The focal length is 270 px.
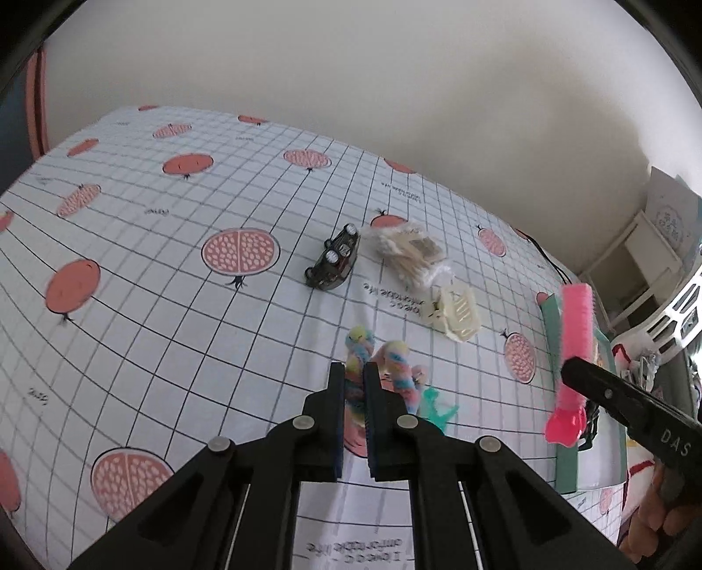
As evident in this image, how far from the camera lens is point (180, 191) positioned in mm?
245

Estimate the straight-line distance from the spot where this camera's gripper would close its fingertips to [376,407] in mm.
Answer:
43

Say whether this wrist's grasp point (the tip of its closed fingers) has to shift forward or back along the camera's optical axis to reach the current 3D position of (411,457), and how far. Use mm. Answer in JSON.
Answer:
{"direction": "back", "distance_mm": 63}

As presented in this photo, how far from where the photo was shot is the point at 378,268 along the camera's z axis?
269 millimetres

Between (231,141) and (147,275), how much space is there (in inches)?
10.74

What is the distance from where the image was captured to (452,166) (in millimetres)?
496

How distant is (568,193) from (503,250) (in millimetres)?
321

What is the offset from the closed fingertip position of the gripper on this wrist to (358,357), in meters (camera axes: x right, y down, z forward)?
(0.004, -0.008, -0.003)

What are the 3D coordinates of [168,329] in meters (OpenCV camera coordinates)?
(-0.134, 0.020, 0.166)

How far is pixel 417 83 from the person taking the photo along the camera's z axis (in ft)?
1.227

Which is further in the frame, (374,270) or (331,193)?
(331,193)

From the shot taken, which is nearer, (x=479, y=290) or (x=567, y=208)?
(x=479, y=290)

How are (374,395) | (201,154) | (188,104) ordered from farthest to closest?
(188,104), (201,154), (374,395)

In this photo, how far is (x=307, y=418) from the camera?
0.082 m

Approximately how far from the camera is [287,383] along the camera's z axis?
0.580 ft

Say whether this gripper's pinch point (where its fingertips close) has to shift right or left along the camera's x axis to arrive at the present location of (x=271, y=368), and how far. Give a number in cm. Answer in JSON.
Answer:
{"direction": "left", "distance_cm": 5.4}

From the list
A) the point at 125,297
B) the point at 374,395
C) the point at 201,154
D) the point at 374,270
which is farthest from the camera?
the point at 201,154

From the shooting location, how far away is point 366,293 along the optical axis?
0.245 m

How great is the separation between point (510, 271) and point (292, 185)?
343 millimetres

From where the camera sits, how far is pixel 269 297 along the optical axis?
21.0 cm

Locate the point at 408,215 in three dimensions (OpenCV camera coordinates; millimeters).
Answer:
(80, -119, 349)

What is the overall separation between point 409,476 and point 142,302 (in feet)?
0.703

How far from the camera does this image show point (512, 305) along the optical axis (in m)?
0.320

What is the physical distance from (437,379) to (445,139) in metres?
0.479

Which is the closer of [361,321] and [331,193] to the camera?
[361,321]

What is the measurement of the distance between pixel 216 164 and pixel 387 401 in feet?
1.143

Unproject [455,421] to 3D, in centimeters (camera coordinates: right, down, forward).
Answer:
(8.9, 10.0, 19.9)
